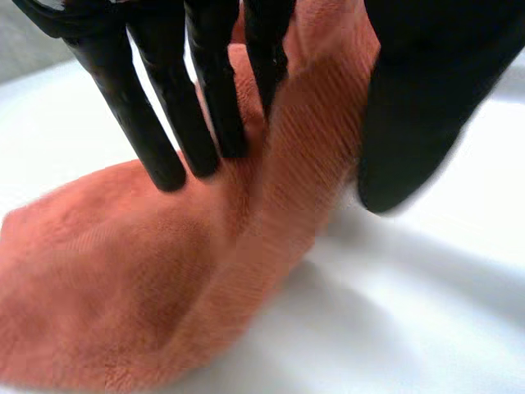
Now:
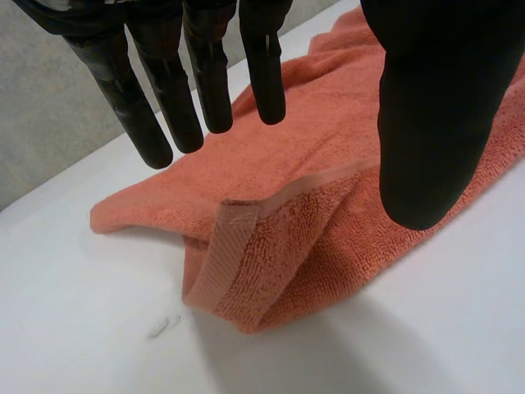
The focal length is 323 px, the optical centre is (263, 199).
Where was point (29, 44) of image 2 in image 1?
out of view
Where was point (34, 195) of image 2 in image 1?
out of view
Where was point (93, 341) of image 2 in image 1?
out of view
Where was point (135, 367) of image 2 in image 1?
out of view
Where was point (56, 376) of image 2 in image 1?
out of view
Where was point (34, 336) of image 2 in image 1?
out of view
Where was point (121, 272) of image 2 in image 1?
out of view
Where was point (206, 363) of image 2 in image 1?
out of view
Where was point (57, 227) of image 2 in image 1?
out of view
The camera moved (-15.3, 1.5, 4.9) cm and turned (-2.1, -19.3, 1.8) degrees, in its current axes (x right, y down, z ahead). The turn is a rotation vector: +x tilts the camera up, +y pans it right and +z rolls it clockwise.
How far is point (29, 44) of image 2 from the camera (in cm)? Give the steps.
In image 1: out of view, so can't triangulate
Estimated depth ~ 56.8 cm
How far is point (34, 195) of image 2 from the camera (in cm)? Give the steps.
In image 1: out of view, so can't triangulate
Estimated depth ~ 62.1 cm
